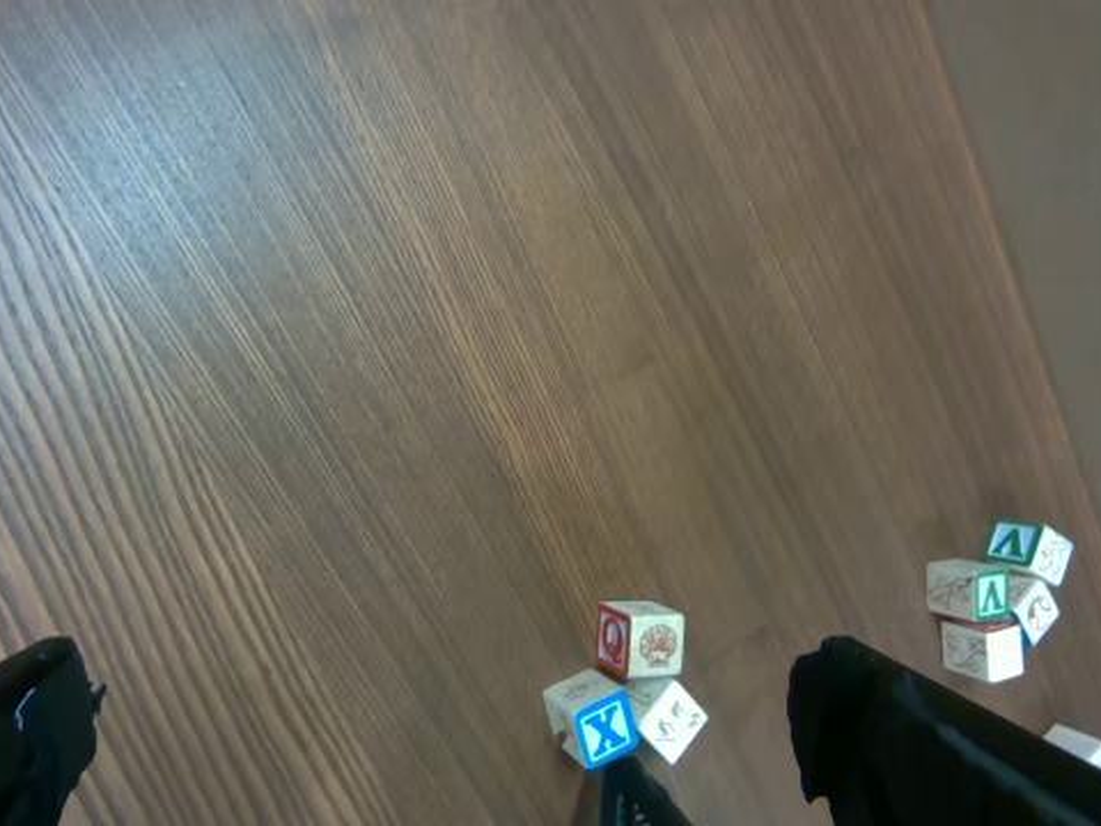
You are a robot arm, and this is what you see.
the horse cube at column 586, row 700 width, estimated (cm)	4.0
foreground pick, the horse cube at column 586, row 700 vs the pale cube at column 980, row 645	horse cube
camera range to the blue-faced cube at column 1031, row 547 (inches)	17.8
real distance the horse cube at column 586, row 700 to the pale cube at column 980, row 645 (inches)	10.6
